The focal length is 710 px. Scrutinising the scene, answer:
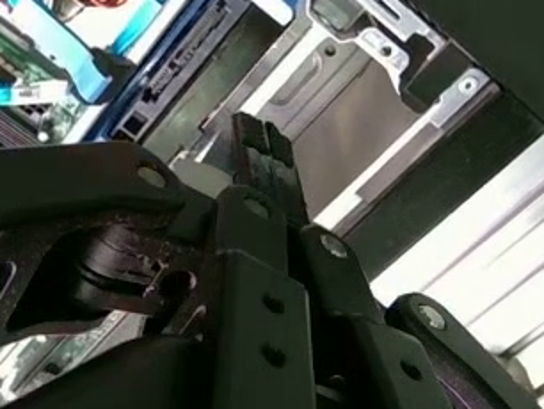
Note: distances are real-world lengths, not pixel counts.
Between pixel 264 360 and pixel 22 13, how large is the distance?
0.436 feet

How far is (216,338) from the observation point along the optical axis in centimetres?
8.7

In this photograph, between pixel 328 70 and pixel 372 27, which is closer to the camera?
pixel 372 27

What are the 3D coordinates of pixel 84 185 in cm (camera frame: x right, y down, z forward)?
(-2.8, -0.3, 10.2)

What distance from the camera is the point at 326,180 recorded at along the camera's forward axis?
294mm

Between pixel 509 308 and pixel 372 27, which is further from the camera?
pixel 509 308

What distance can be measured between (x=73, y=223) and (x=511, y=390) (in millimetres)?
72

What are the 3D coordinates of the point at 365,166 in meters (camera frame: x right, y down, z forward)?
(0.029, -0.012, 0.226)

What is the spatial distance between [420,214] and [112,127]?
10.2 centimetres

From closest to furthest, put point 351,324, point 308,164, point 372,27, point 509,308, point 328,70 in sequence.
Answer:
1. point 351,324
2. point 372,27
3. point 308,164
4. point 328,70
5. point 509,308

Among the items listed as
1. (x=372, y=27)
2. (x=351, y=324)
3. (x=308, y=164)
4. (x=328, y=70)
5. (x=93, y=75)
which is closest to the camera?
(x=351, y=324)

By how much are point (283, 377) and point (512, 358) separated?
42.4cm

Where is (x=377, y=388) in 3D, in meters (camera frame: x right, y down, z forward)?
(0.013, 0.024, 0.092)

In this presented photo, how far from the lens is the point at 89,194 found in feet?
0.332

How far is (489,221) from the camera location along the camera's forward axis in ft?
1.396

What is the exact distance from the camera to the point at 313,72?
0.376m

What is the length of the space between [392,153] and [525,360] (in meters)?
0.308

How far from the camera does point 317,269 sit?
12.1cm

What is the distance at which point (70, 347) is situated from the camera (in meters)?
0.445

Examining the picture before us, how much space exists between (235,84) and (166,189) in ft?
0.365

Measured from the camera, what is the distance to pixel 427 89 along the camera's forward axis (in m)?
0.206

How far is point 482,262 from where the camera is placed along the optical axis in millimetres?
439
